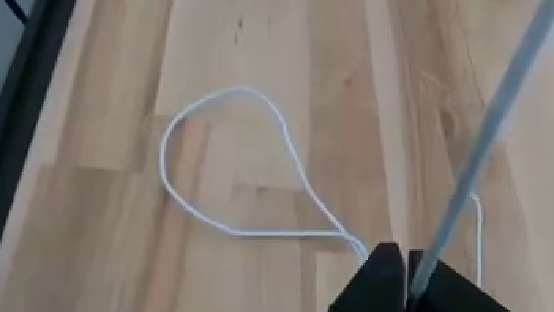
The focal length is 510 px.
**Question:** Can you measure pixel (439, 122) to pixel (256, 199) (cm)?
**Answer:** Estimated: 13.4 cm.

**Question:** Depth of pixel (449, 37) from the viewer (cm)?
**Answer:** It's 37.0 cm away.

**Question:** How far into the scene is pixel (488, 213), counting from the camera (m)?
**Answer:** That's 0.288 m.

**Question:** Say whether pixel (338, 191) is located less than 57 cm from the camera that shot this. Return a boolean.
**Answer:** true

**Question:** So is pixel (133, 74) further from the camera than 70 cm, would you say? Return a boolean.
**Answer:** false

